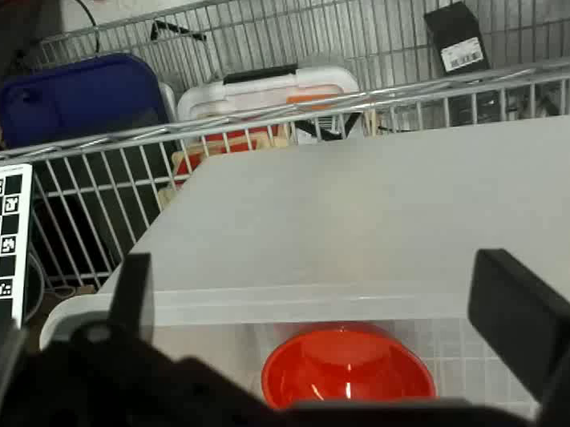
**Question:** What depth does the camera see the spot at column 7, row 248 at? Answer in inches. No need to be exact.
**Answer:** About 21 in

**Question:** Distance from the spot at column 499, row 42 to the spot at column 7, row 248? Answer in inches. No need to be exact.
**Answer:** About 39 in

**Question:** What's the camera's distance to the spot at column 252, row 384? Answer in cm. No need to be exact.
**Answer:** About 61 cm

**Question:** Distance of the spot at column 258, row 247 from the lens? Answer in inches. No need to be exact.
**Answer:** About 13 in

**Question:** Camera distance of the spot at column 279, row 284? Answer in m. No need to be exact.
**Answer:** About 0.30 m

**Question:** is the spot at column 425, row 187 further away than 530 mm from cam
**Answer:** No

